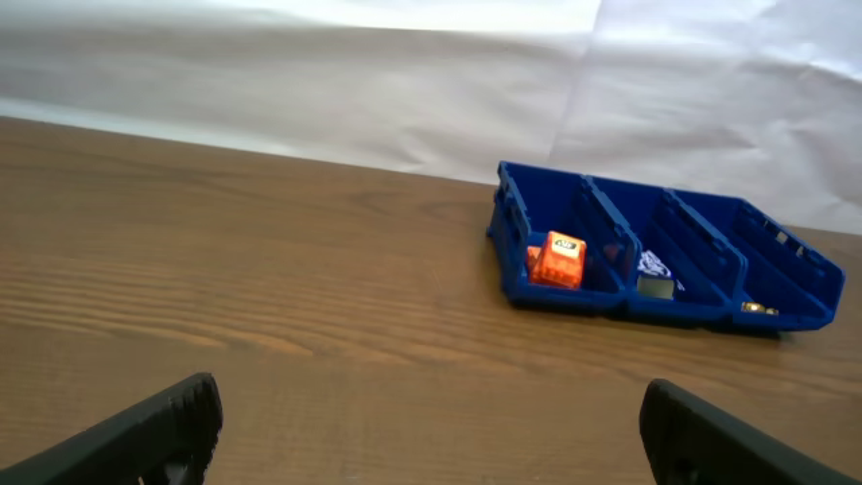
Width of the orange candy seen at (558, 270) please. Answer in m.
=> Approximately 0.040 metres
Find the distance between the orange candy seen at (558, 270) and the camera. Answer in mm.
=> Approximately 385 millimetres
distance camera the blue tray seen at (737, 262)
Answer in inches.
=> Approximately 15.0 inches
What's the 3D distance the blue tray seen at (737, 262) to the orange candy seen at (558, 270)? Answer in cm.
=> Approximately 15.8 centimetres
